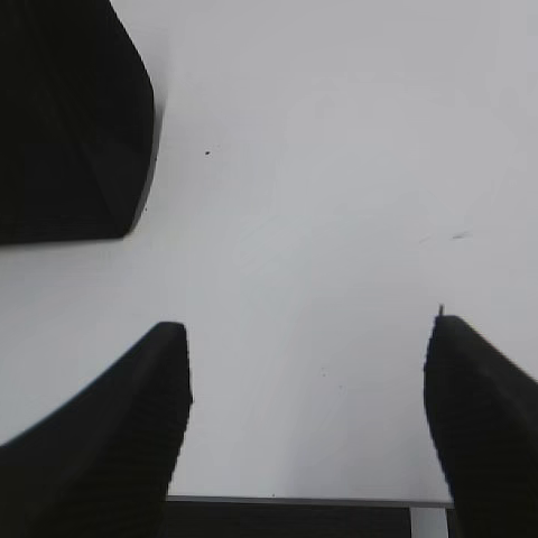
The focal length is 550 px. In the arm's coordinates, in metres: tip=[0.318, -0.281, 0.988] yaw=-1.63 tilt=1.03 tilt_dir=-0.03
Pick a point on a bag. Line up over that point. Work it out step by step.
Bag: pixel (42, 123)
Going straight down, the gripper lands at: (320, 523)
Error right in the picture ≈ -0.160 m
Error up in the picture ≈ 0.206 m
Picture right, in the arm's axes = (cos(yaw), sin(yaw)) = (cos(-1.63), sin(-1.63)) = (-0.059, -0.998)
Picture up, in the arm's axes = (-sin(yaw), cos(yaw)) = (0.998, -0.059)
Move = error right · picture right + error up · picture up = -0.160 · (-0.059, -0.998) + 0.206 · (0.998, -0.059) = (0.215, 0.148) m
Goal = tip + move = (0.318, -0.281) + (0.215, 0.148) = (0.533, -0.133) m
Length of the move = √(0.215² + 0.148²) = 0.261 m
Lined up already (within 0.02 m)? 0.261 ≥ 0.02, so no
